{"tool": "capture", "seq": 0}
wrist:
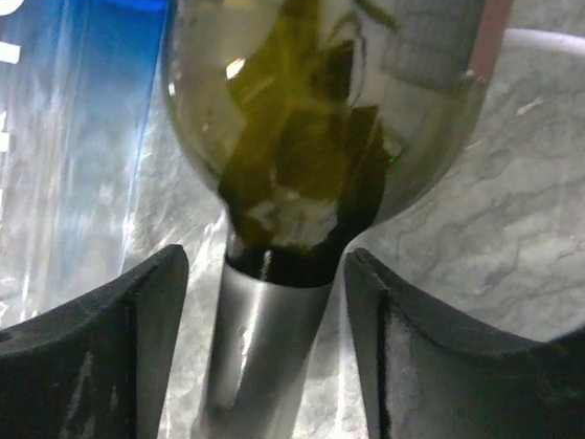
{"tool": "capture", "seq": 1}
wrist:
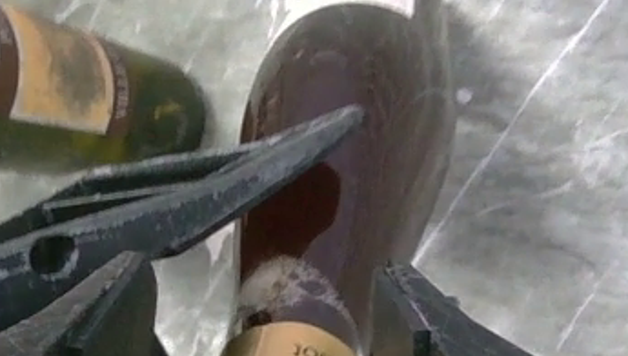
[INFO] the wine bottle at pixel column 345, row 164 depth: 7.9 inches
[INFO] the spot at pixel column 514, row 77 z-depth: 14.9 inches
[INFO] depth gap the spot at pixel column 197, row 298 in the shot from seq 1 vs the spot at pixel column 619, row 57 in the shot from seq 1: 3.5 inches
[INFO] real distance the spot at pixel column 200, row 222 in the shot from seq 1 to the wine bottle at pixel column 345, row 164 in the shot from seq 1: 1.9 inches
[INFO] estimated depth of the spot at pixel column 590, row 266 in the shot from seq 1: 14.1 inches
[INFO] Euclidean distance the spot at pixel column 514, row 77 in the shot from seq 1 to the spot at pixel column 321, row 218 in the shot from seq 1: 8.7 inches
